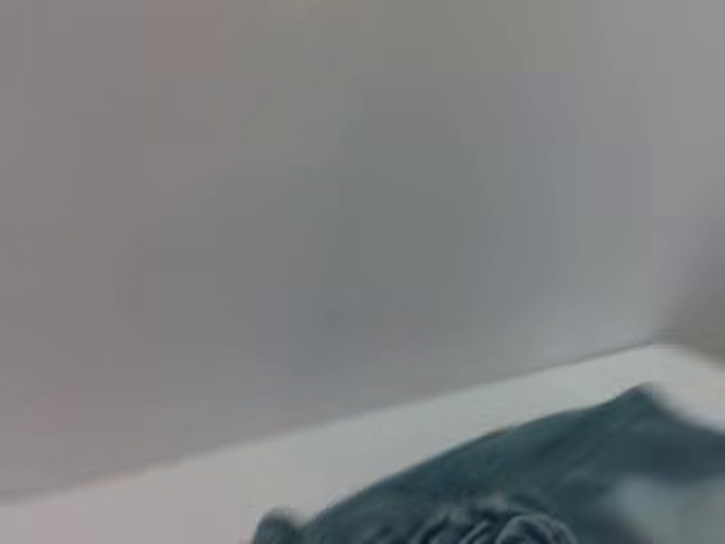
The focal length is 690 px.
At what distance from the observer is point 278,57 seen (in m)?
0.334

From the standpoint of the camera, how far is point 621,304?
2.093 ft

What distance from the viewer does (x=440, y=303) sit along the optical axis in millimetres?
477

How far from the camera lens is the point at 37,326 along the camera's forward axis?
0.327 meters

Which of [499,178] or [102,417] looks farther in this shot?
[499,178]

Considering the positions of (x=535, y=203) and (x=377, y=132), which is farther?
(x=535, y=203)

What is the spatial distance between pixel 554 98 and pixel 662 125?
0.483 ft

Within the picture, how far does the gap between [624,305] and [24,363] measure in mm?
511

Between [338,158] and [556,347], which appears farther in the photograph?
[556,347]

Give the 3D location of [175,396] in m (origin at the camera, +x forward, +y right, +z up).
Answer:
(0.380, -0.098, -0.066)

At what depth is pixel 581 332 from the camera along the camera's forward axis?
0.609 meters

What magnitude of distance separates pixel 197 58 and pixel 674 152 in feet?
1.452

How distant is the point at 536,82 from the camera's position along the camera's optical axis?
0.455 meters

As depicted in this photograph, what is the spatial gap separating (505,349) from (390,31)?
27.9cm

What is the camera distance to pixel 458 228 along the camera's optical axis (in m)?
0.459

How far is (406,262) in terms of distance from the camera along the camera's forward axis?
441mm

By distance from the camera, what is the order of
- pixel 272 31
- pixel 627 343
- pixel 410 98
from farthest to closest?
1. pixel 627 343
2. pixel 410 98
3. pixel 272 31

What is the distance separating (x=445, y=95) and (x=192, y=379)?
0.718ft

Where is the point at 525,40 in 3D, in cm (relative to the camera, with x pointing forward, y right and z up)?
(43.6, 10.6, 14.8)

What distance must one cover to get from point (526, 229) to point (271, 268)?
0.701ft

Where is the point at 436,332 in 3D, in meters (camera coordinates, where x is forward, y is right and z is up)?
(0.487, 0.058, -0.040)

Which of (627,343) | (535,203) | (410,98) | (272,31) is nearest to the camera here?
(272,31)

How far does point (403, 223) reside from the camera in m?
0.427
